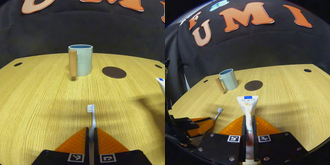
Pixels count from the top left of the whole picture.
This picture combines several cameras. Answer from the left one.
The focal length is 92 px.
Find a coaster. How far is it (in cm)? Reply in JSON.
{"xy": [114, 72], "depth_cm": 34.5}
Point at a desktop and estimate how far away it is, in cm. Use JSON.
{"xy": [25, 99], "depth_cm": 21.6}
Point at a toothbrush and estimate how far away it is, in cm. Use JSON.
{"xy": [93, 125], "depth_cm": 15.7}
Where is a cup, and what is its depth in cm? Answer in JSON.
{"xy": [82, 60], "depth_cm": 27.6}
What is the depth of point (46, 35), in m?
0.422
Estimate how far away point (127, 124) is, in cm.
17.3
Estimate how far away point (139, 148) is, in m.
0.124
